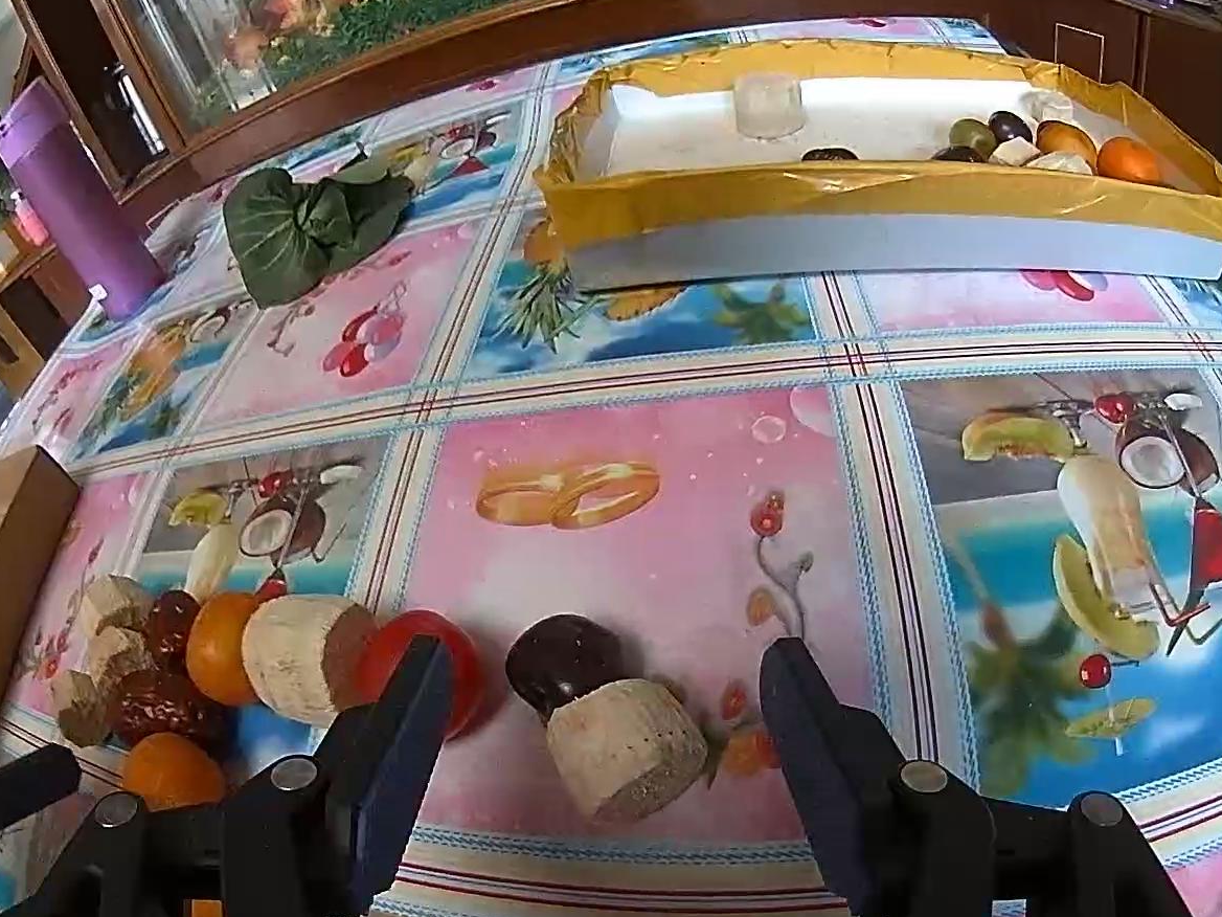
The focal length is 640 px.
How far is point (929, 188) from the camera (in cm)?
17.4
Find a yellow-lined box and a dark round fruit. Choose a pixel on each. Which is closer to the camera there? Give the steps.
Yellow-lined box: at (886, 235), depth ≈ 19.4 cm
Dark round fruit: at (564, 658), depth ≈ 13.3 cm
Depths: 13.3 < 19.4
Answer: dark round fruit
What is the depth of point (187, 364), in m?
0.309
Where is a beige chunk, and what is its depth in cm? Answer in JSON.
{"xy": [630, 747], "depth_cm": 11.1}
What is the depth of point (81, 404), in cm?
33.9
